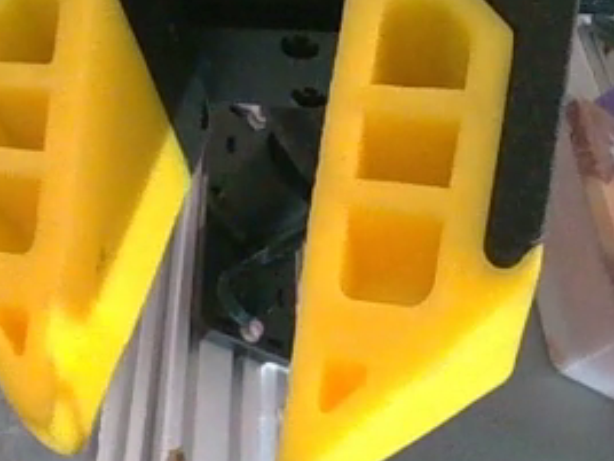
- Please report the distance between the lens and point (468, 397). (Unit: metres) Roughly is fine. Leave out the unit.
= 0.12
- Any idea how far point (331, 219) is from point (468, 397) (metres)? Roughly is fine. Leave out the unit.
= 0.03
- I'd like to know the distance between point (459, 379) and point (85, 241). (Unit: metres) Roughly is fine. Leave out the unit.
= 0.05
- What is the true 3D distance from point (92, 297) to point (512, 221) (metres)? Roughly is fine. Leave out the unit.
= 0.05
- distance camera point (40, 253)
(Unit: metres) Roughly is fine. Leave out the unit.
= 0.11
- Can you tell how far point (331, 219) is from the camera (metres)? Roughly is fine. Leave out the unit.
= 0.10
